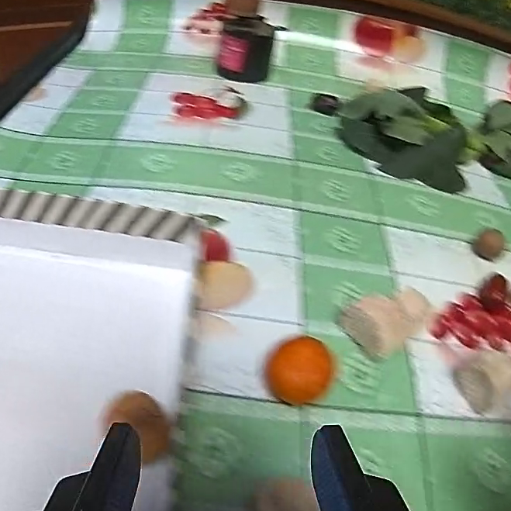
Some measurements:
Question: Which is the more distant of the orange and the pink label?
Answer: The pink label.

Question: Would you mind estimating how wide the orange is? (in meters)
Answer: 0.032 m.

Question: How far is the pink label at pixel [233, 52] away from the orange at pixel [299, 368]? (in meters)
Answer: 0.345 m.

